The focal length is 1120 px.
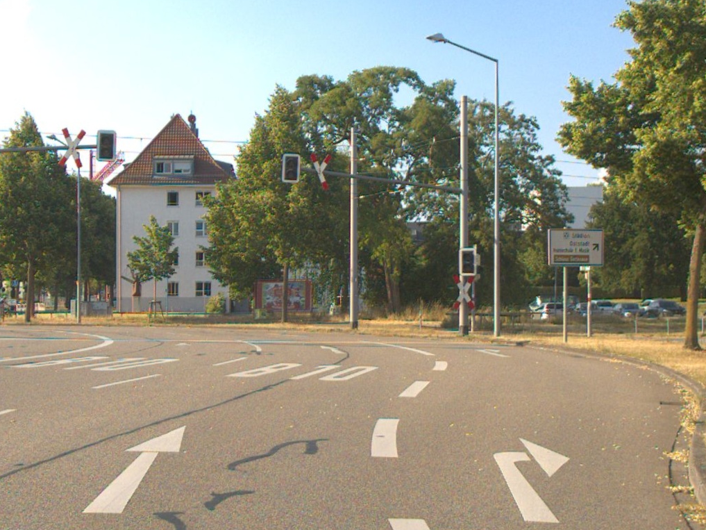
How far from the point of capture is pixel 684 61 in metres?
20.1

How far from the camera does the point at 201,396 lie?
15836 mm

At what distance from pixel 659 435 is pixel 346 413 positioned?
3720 mm

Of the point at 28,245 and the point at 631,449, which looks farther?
the point at 28,245

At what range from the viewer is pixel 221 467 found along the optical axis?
961 cm

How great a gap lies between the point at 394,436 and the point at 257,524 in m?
4.61

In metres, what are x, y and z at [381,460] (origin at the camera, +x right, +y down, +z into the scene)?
(0.25, 1.70, 10.28)

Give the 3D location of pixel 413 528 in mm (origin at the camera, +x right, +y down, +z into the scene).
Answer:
(396, 1653, 7419)

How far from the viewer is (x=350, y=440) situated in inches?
456

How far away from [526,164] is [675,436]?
5832 centimetres

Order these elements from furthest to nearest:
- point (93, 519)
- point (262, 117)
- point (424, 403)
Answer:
point (262, 117)
point (424, 403)
point (93, 519)

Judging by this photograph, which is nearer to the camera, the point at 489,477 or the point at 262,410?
the point at 489,477

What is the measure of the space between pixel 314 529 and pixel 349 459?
10.1 ft

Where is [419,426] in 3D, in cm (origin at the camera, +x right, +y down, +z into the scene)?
(75, 174, 1275)

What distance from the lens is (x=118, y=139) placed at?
37.3 meters

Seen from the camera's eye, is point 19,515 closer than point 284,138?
Yes

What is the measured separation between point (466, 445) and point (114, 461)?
368 cm

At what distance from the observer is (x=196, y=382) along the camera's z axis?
18.2 m

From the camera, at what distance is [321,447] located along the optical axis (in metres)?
11.1

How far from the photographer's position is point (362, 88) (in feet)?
199

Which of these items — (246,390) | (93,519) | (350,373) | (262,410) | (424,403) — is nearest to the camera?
(93,519)

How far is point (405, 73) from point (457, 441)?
52.7 m

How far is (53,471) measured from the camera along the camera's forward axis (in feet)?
30.2
